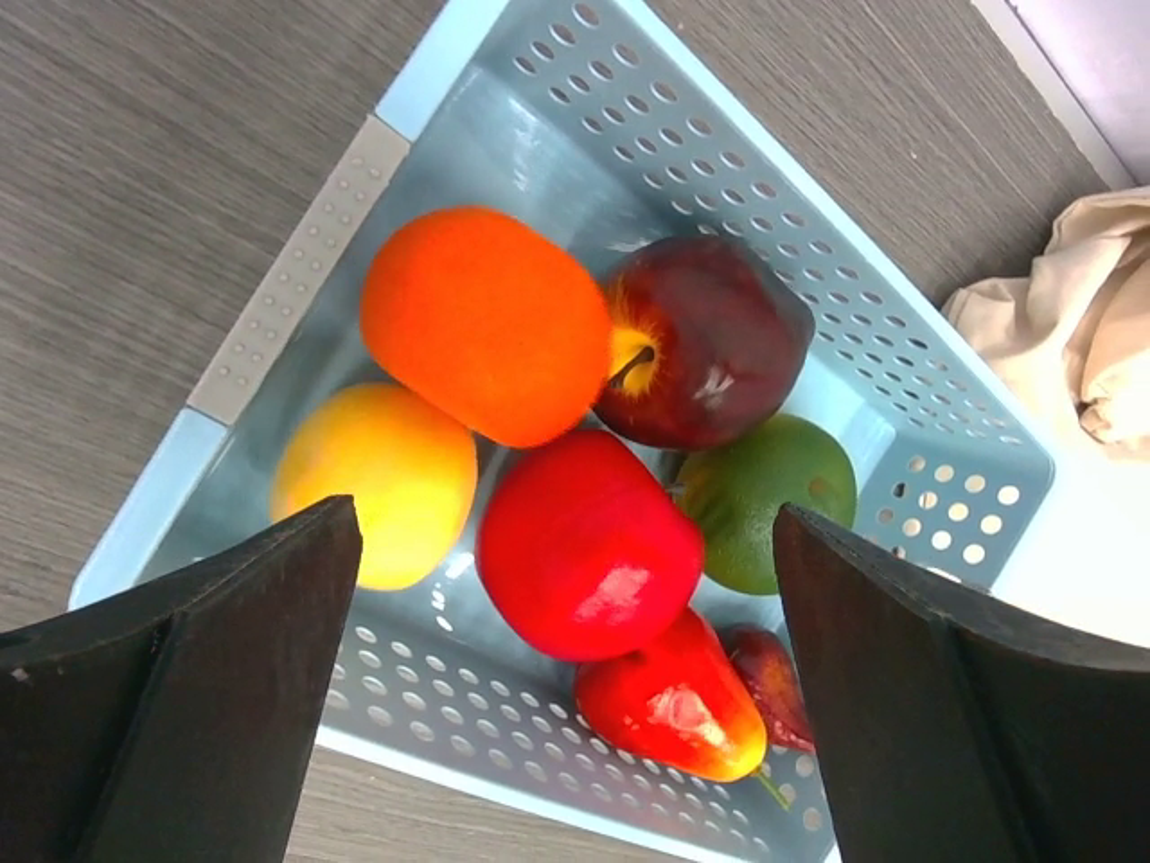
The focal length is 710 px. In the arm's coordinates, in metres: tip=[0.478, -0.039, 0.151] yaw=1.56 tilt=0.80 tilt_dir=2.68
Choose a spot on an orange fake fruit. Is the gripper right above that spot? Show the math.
Orange fake fruit: pixel (486, 319)
Where the gripper would land: (460, 444)
Offset right in the image ≈ 0.002 m
Offset up in the image ≈ 0.039 m
Image right, in the arm's axes = (cos(yaw), sin(yaw)) = (cos(1.56), sin(1.56)) = (0.011, 1.000)
Image up, in the arm's axes = (-sin(yaw), cos(yaw)) = (-1.000, 0.011)
Move = offset right × image right + offset up × image up = 0.002 × (0.011, 1.000) + 0.039 × (-1.000, 0.011) = (-0.039, 0.002) m
New position = tip + move = (0.478, -0.039) + (-0.039, 0.002) = (0.439, -0.037) m
Length of the move = √((-0.039)² + 0.002²) = 0.039 m
Lined up (within 0.02 m)? 0.039 ≥ 0.02, so no
